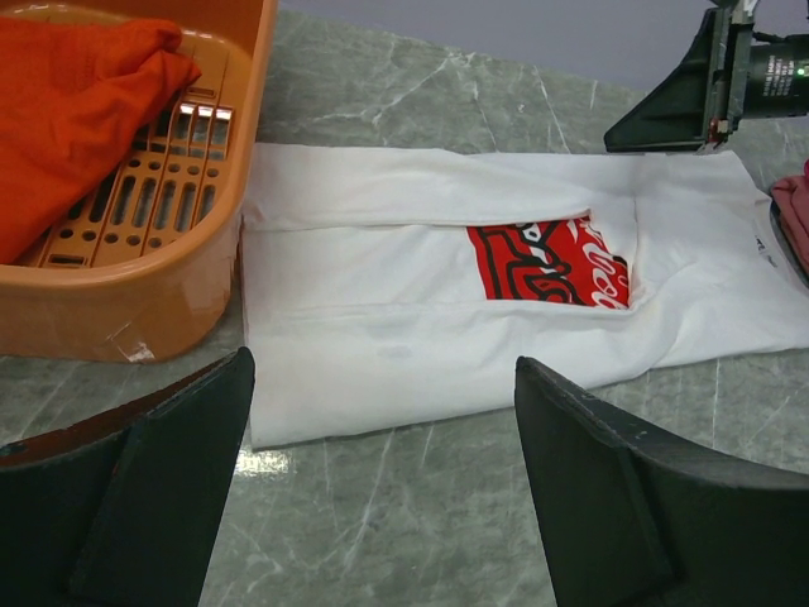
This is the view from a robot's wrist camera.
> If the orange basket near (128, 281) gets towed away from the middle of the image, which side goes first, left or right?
left
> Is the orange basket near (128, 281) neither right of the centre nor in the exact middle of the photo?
yes
